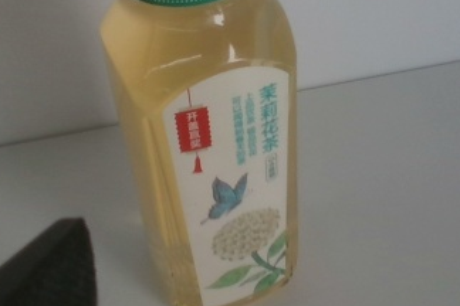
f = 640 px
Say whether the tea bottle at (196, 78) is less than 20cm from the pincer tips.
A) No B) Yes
B

